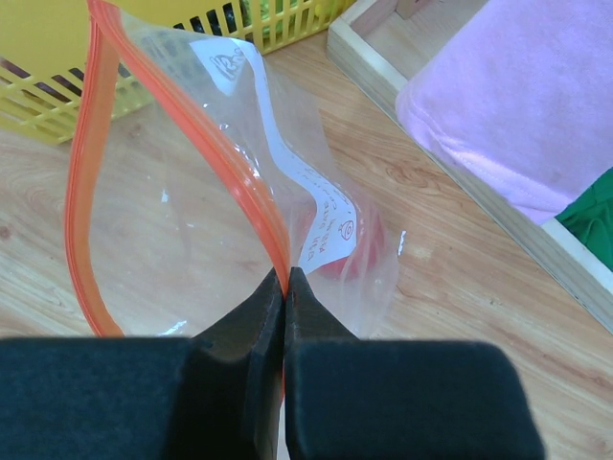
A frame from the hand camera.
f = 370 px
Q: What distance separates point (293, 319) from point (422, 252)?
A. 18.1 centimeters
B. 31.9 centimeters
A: B
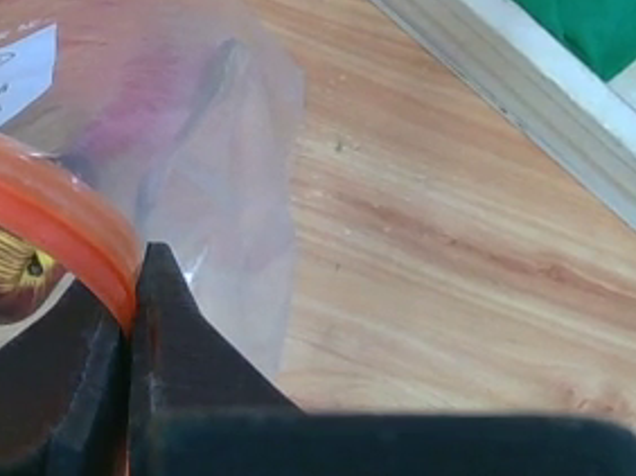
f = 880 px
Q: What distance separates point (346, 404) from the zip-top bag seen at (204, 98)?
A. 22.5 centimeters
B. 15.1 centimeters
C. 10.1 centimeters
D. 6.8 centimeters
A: B
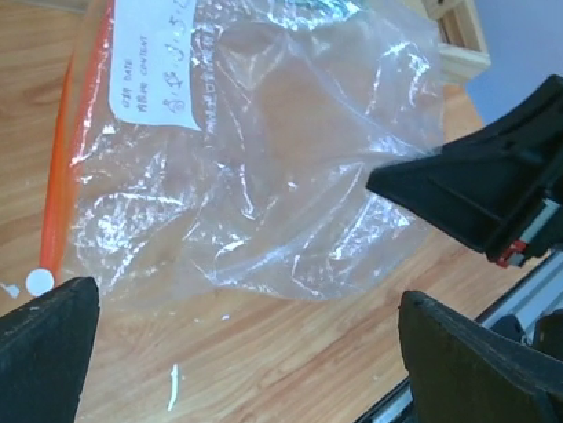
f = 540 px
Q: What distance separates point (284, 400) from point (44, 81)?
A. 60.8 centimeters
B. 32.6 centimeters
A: B
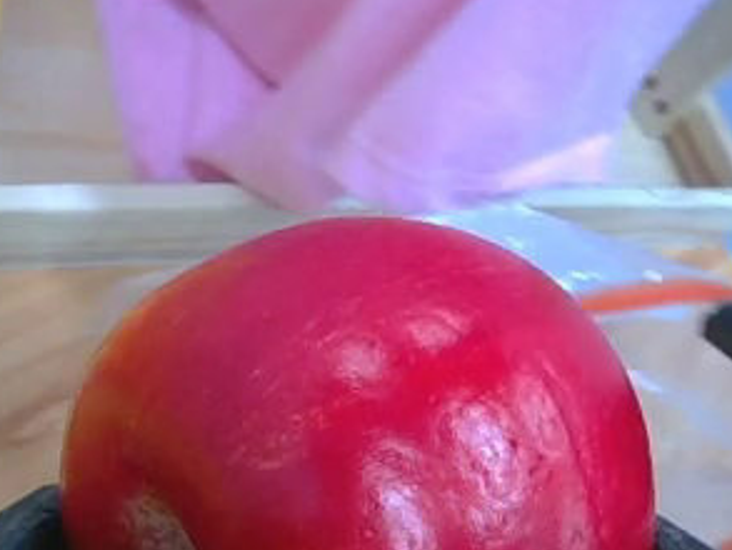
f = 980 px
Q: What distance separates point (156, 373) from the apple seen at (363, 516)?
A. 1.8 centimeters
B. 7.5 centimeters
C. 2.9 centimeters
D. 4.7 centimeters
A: C
